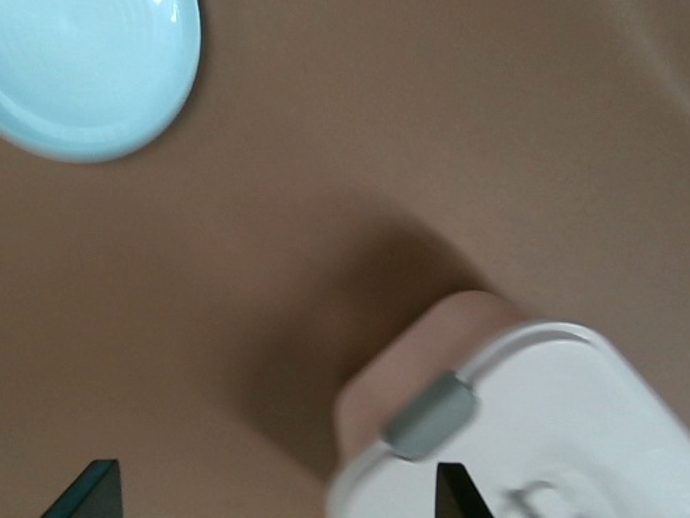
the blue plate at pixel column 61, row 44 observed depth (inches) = 15.0
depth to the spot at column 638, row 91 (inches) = 18.7
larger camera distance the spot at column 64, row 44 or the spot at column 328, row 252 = spot at column 328, row 252
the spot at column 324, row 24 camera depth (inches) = 16.3
